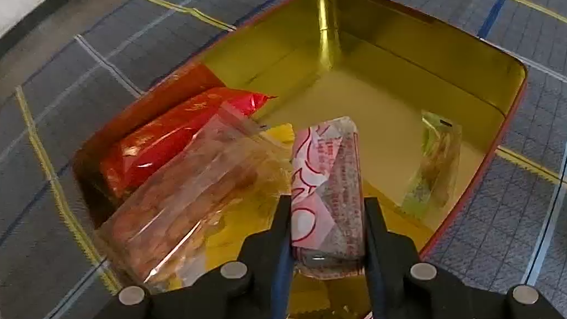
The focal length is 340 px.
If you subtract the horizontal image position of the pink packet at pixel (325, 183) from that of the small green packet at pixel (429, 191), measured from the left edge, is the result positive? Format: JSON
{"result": "yes"}
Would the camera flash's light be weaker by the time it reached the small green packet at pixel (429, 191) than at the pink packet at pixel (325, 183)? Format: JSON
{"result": "yes"}
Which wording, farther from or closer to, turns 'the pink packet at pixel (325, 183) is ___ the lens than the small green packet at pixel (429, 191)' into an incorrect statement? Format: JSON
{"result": "farther from"}
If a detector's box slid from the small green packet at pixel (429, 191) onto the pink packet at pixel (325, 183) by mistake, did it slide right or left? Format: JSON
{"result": "left"}
